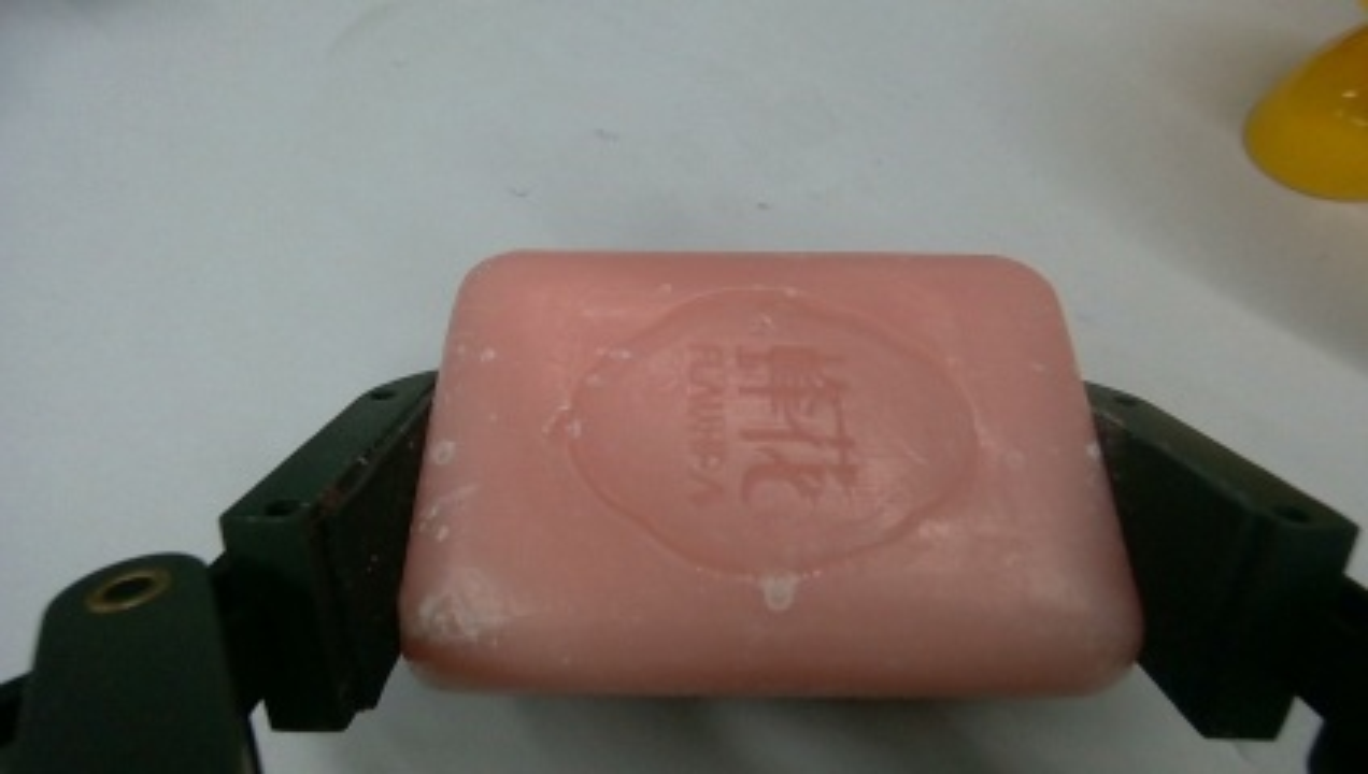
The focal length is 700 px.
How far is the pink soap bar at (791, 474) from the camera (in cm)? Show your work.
Physical span ≈ 7.1 cm
Endpoints: (425, 471), (1106, 478)
Apparent span = √((1106 − 425)² + (478 − 471)²) = 681 px
Distance from the camera = focal length × physical span / apparent span = 700 × 7.1 / 681 = 7.3 cm
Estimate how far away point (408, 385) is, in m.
0.088
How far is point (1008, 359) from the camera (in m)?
0.078
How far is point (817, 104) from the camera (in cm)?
14.5
